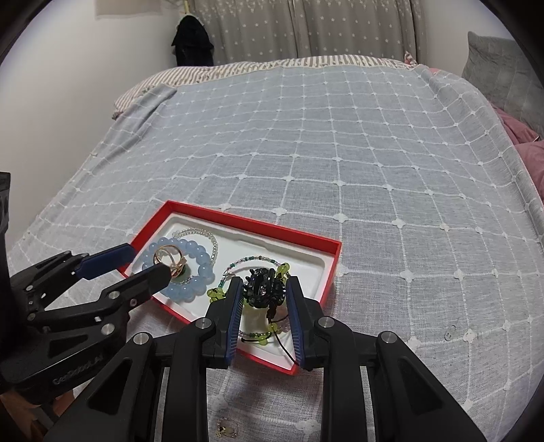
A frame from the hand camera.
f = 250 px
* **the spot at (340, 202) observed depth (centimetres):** 25.1
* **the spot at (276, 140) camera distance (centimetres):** 39.8
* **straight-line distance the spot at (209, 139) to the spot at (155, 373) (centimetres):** 50.7
